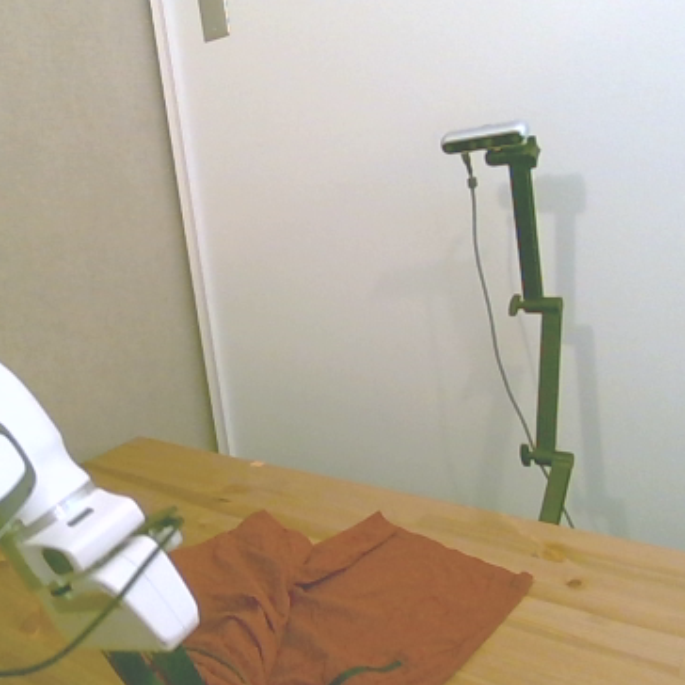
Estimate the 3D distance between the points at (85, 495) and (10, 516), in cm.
7.4
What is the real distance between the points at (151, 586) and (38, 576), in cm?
9.6
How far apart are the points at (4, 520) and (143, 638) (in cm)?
13.2
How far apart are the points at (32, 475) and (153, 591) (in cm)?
11.8
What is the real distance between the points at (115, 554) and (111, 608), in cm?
5.2
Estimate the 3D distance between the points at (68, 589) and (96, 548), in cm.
7.4
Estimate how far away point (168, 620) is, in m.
0.506
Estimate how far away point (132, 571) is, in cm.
50.9
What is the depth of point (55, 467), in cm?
55.9
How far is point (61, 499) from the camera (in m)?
0.549
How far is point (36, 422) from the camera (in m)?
0.561
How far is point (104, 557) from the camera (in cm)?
51.3
